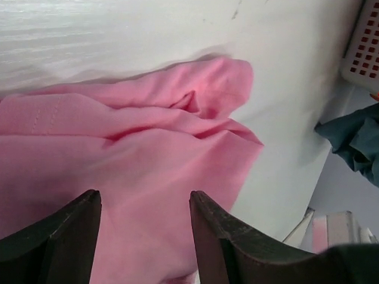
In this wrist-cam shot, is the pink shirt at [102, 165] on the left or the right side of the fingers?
Left

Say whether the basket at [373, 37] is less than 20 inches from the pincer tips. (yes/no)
Yes

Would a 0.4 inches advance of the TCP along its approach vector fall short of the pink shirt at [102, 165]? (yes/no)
Yes

